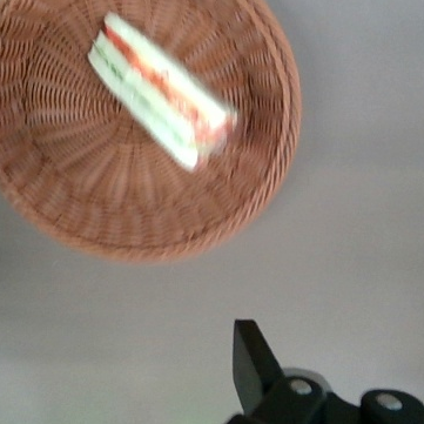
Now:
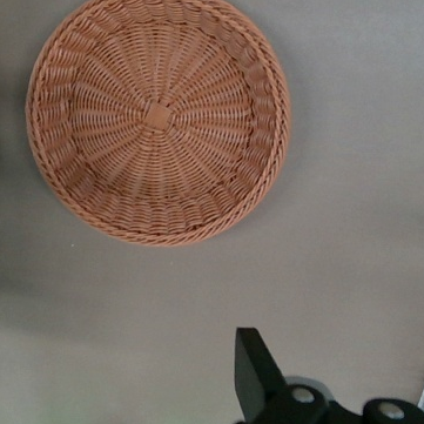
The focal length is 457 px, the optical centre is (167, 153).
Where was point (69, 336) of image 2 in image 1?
[67, 356]
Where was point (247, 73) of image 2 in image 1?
[240, 43]
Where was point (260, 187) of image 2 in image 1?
[270, 180]
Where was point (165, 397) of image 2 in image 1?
[181, 404]
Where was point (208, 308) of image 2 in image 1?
[219, 310]
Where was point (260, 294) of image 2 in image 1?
[275, 289]
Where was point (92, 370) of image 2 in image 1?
[97, 387]
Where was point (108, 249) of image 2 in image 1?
[97, 262]
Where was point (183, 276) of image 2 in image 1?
[187, 281]
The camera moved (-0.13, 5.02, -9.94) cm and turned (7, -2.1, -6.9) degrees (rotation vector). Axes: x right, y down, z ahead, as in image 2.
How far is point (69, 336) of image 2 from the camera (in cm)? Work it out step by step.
Same point in image 1: (67, 356)
Lens distortion: small
With the camera's turn undone = (67, 356) rotated by (-7, 2.1, 6.9) degrees = (50, 411)
Shift in y = 411 - 336 = 75 px
Pixels from centre = 411 - 153 = 258 px
Depth = (focal length · move down - pixels from centre · move ahead) / shift = (457 · 5.02 - 258 · (-9.94)) / 75 = (2294.14 - (-2564.52)) / 75 = 4858.66 / 75 = 64.8 cm
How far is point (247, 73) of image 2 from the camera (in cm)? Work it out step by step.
Same point in image 1: (240, 43)
Lens distortion: small
With the camera's turn undone = (240, 43) rotated by (-7, 2.1, 6.9) degrees = (265, 110)
Shift in y = 110 - 73 = 37 px
Pixels from centre = 110 - 153 = -43 px
Depth = (focal length · move down - pixels from centre · move ahead) / shift = (457 · 5.02 - (-43) · (-9.94)) / 37 = (2294.14 - 427.42) / 37 = 1866.72 / 37 = 50.5 cm
